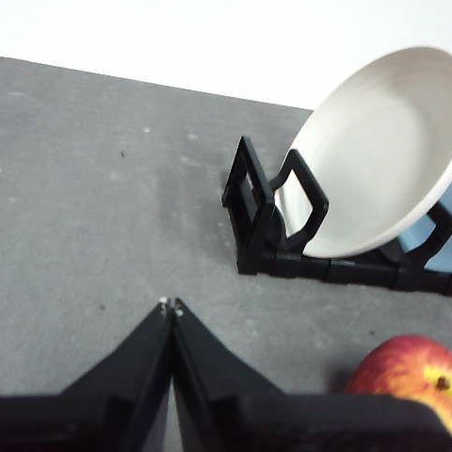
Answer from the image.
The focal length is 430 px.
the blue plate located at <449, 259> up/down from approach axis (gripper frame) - 97 mm down
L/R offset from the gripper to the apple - 131 mm to the right
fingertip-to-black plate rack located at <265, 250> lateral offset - 85 mm to the right
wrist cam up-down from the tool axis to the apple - 81 mm down
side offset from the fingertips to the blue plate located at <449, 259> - 259 mm to the right
